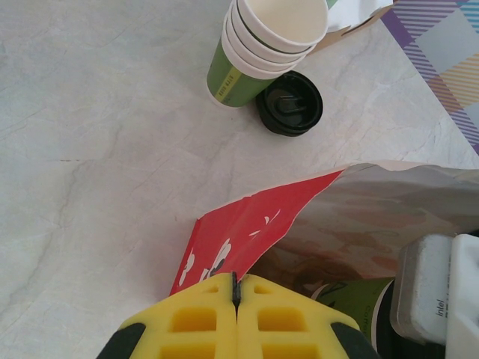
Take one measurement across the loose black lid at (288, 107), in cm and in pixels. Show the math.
Physical size ≈ 9.2 cm
Edges: (265, 127), (315, 86)
Size in pixels = √((315 − 265)² + (127 − 86)²) = 65 px
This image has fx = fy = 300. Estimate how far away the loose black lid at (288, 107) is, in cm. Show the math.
Distance = focal length × physical size ÷ size in pixels = 300 × 9.2 ÷ 65 = 42.5 cm
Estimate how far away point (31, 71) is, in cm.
31.2
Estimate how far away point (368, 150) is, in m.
0.47
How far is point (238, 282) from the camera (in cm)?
8.3
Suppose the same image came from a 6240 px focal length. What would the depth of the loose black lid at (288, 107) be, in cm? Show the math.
Distance = focal length × physical size ÷ size in pixels = 6240 × 9.2 ÷ 65 = 883.2 cm
